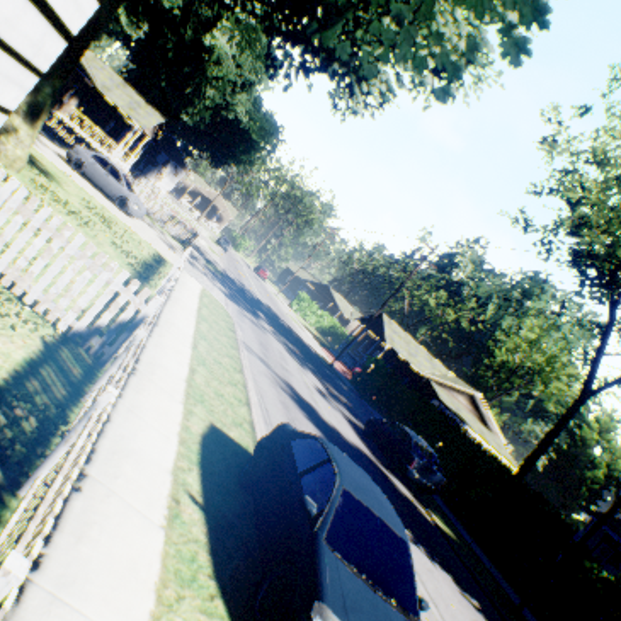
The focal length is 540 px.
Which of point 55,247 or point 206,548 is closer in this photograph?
point 206,548

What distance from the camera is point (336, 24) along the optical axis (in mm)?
11736

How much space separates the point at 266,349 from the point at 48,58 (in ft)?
73.9

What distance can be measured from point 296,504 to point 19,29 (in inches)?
248

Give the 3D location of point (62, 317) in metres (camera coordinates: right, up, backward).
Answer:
(-4.07, -0.10, -8.48)

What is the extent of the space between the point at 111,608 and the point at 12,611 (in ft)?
3.14

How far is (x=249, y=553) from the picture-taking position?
719 cm

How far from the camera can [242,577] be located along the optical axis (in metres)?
6.57

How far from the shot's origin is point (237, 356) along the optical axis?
17.6 meters

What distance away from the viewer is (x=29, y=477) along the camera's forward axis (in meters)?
4.91

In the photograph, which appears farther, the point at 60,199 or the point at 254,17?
the point at 254,17

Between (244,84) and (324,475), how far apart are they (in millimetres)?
49229

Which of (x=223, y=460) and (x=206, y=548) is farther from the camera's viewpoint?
(x=223, y=460)

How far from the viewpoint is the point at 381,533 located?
23.6ft

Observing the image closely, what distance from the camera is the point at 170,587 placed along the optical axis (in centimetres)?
535

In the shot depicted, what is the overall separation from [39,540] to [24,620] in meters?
1.59

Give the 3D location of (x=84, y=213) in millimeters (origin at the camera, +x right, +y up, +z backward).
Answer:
(-8346, 3573, -18958)

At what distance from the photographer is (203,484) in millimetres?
7834

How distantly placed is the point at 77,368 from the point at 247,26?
5189 cm

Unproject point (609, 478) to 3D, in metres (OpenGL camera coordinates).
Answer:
(39.48, -22.31, -79.40)

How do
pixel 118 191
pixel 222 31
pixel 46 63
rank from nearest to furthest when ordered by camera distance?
pixel 46 63, pixel 118 191, pixel 222 31

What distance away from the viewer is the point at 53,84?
626 inches

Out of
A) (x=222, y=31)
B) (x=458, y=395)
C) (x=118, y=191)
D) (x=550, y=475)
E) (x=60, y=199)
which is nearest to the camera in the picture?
(x=60, y=199)
